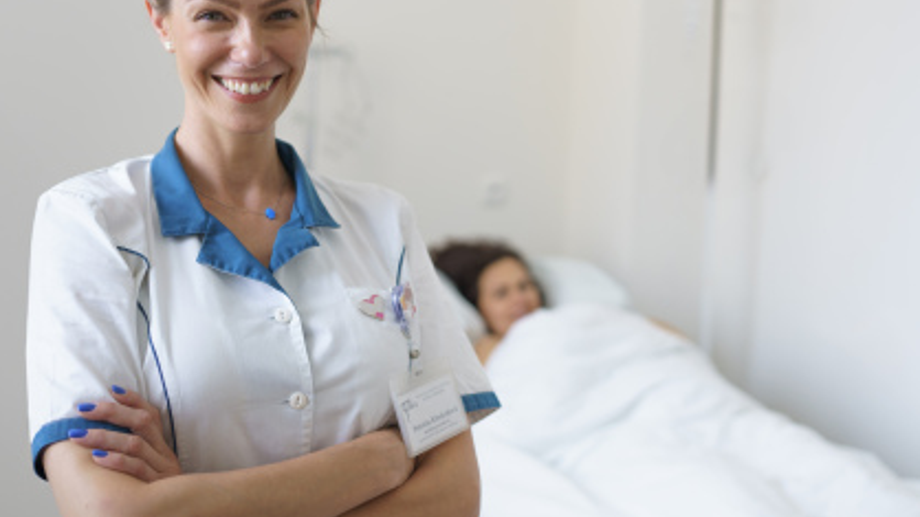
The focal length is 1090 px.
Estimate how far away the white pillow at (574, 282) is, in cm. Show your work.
Edge pixels: (529, 258), (630, 306)
True size ≈ 33.8 cm
Apparent size = √((630 − 529)² + (306 − 258)²) = 112 px
Depth = focal length × true size / apparent size = 1090 × 33.8 / 112 = 328.9 cm
